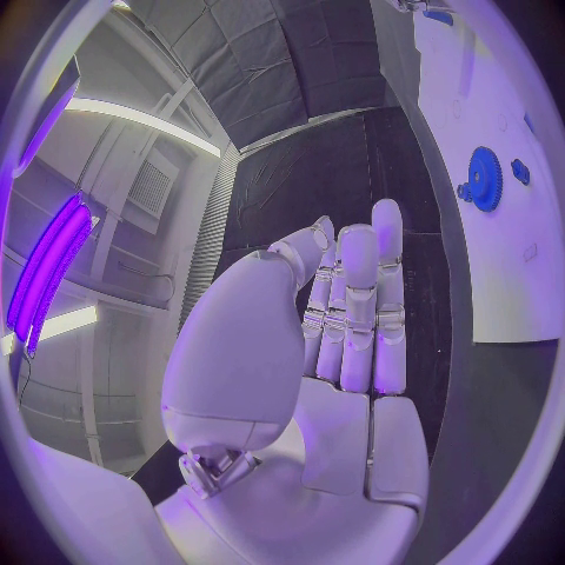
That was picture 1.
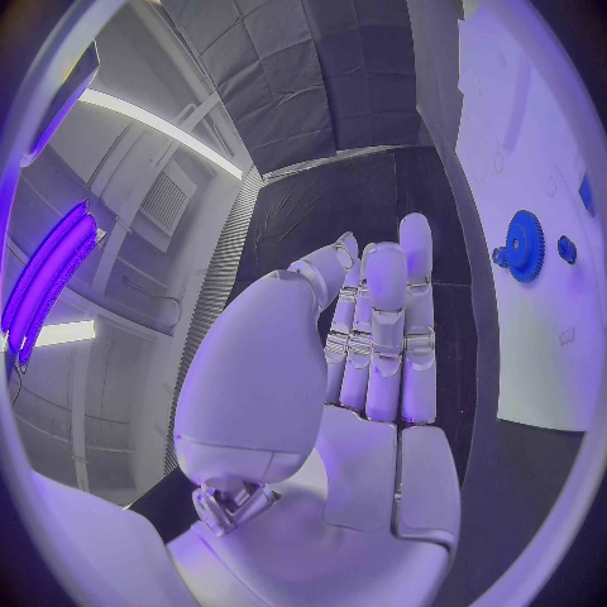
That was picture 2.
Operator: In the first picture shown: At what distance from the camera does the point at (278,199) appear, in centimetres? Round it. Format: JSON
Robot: {"estimate_cm": 98}
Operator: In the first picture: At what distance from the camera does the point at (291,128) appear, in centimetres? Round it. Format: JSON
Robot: {"estimate_cm": 109}
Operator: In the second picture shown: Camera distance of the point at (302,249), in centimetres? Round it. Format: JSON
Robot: {"estimate_cm": 96}
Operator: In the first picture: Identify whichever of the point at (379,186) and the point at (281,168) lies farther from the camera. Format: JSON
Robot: {"estimate": "point at (281,168)"}
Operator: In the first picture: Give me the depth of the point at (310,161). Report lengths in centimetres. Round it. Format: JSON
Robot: {"estimate_cm": 93}
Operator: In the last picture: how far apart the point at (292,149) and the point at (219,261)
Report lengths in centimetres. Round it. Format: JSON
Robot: {"estimate_cm": 90}
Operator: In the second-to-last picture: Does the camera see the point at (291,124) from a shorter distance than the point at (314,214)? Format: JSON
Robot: {"estimate": false}
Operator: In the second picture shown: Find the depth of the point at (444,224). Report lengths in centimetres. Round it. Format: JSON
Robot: {"estimate_cm": 67}
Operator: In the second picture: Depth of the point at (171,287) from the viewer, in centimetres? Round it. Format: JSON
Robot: {"estimate_cm": 149}
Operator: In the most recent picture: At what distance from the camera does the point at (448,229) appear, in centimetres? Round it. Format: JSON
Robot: {"estimate_cm": 66}
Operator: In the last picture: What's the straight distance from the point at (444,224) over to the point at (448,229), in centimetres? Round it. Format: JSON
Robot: {"estimate_cm": 3}
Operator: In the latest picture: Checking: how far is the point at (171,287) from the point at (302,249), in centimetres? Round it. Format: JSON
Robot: {"estimate_cm": 151}
